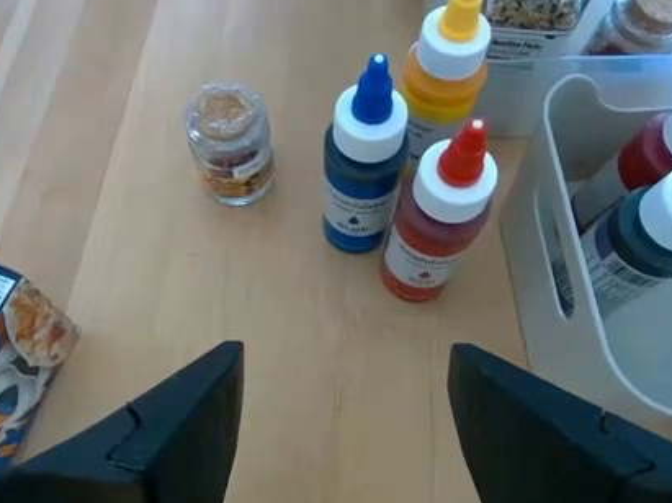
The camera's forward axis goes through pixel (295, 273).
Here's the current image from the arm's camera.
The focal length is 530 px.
Prompt: Could you estimate the x, y, z coordinates of the spice jar relative to the camera? I'd like them in inches, and the axes are x right, y forward, z up.
Response: (-1.2, 9.5, 2.4)

